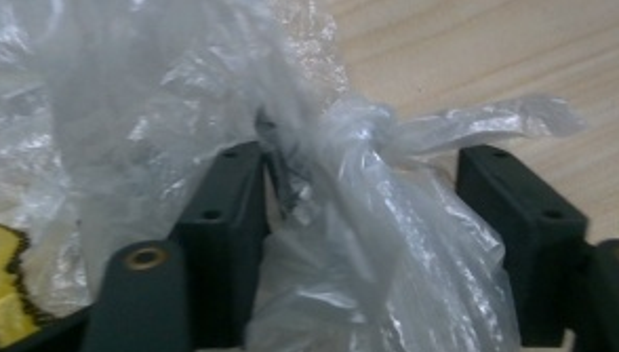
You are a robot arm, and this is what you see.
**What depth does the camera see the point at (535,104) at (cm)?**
12.2

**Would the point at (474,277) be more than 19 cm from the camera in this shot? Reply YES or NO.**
NO.

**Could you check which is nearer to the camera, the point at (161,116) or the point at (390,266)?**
point at (390,266)

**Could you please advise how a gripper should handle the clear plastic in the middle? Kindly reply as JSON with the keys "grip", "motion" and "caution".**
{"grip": "gently but firmly on the gathered part", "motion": "lift slowly", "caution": "thin plastic may slip, tear or snag"}

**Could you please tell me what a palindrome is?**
A palindrome is a word or phrase that reads the same forwards and backwards.

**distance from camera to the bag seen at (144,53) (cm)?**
12.3

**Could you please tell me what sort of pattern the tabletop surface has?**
Light wood grain

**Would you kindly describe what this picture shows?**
A dark two-fingered gripper is positioned around crumpled, see-through plastic on a light wooden surface, with something yellow and black at the left edge.

